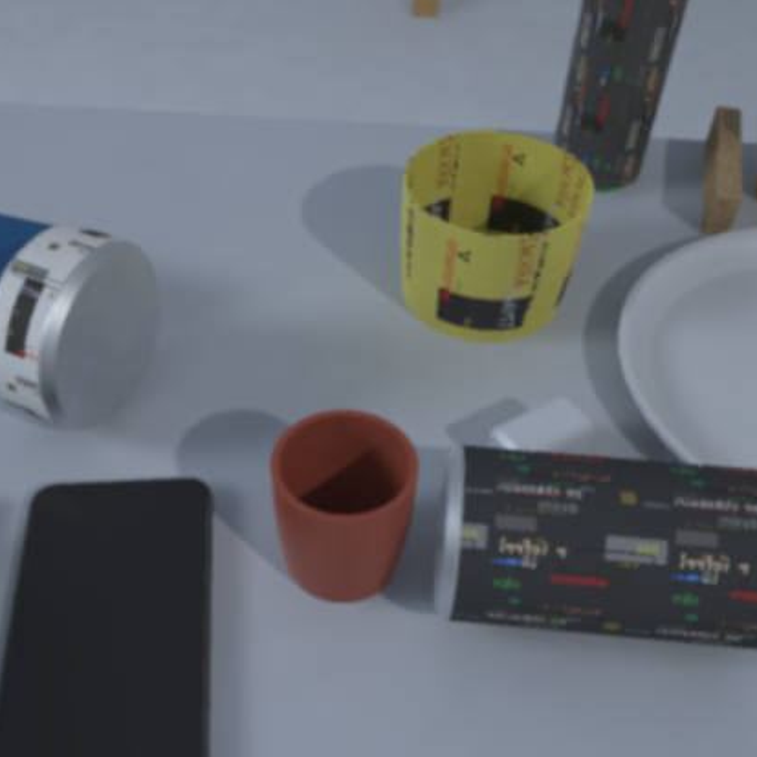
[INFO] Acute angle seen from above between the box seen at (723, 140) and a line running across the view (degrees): 77°
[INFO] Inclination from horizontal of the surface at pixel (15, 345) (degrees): 61°
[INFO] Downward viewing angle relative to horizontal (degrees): 44°
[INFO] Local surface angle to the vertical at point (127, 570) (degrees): 90°
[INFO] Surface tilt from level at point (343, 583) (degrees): 84°
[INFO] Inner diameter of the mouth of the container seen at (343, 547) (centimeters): 5 centimeters
